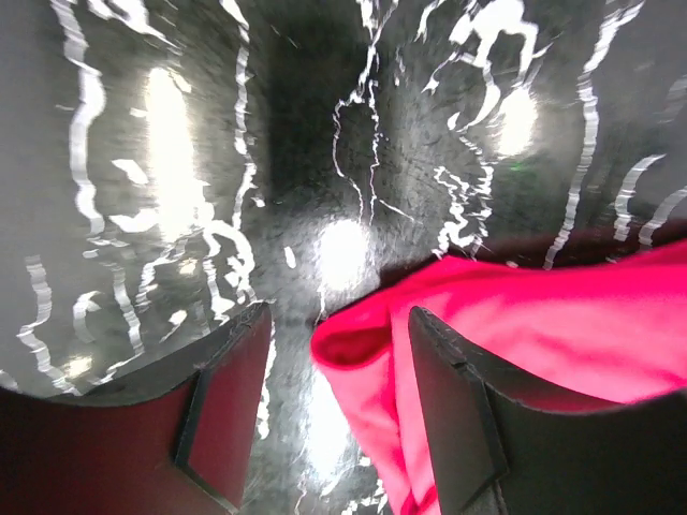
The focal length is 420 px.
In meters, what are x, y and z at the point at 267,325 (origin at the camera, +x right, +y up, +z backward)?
(-0.027, -0.022, -0.145)

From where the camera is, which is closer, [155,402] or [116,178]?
[155,402]

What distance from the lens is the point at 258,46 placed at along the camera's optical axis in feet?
0.46

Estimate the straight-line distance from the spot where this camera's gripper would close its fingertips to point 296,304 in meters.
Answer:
0.05

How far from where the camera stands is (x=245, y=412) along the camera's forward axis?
0.11 m

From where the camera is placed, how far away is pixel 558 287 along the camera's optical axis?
0.18 metres

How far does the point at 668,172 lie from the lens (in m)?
0.18

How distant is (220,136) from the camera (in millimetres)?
153

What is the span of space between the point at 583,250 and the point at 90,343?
0.23 metres

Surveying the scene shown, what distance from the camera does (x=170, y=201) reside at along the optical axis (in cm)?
16.3

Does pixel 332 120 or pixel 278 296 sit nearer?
pixel 332 120

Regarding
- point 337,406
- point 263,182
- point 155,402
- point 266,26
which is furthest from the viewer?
point 337,406

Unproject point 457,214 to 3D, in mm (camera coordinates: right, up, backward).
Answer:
(48, 20, -179)

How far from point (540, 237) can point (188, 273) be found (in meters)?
0.16

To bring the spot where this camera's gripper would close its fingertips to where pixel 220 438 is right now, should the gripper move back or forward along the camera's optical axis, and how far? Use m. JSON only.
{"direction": "back", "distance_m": 0.057}

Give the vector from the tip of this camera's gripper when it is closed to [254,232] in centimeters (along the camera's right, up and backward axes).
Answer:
(-3.5, 3.1, -2.4)

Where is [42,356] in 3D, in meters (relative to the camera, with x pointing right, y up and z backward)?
(-0.140, -0.044, -0.192)

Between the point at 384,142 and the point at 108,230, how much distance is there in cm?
11.5

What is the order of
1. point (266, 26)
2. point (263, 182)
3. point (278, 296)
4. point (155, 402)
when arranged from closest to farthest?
1. point (155, 402)
2. point (266, 26)
3. point (263, 182)
4. point (278, 296)

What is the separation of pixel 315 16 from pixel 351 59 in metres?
0.02

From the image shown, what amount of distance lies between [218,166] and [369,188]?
2.34 inches

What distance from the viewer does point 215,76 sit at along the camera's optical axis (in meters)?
0.14

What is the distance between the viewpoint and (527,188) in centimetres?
17.7

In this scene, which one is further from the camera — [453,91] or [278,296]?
[278,296]

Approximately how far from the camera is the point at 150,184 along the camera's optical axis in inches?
6.25

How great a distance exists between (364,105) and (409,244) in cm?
6.2

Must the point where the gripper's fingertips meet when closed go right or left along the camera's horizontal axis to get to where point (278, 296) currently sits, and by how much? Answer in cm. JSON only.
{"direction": "left", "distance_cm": 2.8}
